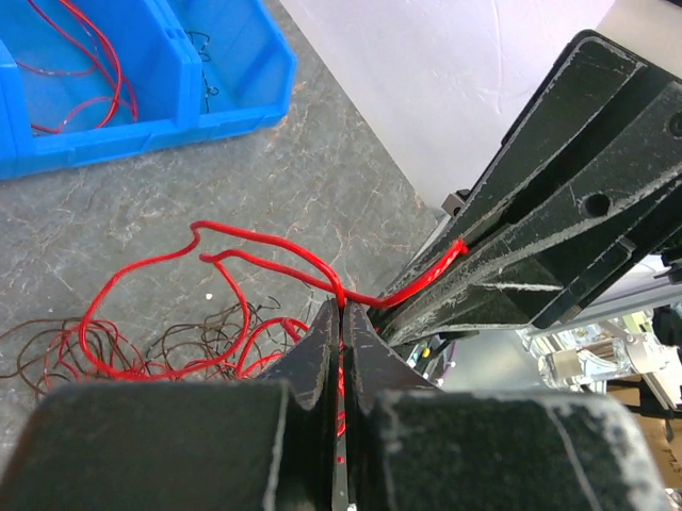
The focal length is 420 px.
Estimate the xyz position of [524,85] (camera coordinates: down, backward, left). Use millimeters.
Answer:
(-266, -645, -276)

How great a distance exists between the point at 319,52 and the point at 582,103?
2.330ft

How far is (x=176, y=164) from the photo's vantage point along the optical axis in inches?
18.19

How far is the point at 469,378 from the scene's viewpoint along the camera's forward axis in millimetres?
659

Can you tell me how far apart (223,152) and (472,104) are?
424mm

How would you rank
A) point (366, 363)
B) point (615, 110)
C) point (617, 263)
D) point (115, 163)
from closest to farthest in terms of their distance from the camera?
point (366, 363)
point (615, 110)
point (617, 263)
point (115, 163)

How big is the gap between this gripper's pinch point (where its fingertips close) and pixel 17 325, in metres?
0.303

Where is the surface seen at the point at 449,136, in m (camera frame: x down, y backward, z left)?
(-0.213, -0.739, -0.180)

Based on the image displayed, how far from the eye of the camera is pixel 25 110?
0.297 meters

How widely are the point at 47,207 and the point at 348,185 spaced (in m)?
0.398

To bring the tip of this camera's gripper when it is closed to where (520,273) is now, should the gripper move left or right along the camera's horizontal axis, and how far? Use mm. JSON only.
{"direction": "right", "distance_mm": 66}

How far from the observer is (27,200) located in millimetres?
353

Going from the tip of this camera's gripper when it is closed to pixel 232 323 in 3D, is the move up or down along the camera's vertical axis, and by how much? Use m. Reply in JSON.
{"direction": "down", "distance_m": 0.050}

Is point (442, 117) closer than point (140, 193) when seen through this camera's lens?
No

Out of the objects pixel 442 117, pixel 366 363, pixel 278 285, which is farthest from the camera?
pixel 442 117

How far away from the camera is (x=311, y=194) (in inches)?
23.15

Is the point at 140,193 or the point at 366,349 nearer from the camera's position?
the point at 366,349

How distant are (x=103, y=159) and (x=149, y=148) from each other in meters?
0.047

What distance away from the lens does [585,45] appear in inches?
5.55

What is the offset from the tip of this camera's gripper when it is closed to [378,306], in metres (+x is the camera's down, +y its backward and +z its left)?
(-0.003, 0.008, -0.013)

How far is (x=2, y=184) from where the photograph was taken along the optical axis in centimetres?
34.6

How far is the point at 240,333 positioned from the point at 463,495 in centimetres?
42.7

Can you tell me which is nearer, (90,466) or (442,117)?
(90,466)

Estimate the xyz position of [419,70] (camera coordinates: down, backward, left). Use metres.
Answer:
(-0.317, -0.708, -0.122)

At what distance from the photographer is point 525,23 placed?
606 millimetres

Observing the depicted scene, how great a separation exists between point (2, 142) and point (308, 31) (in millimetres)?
590

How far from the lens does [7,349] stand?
0.308 meters
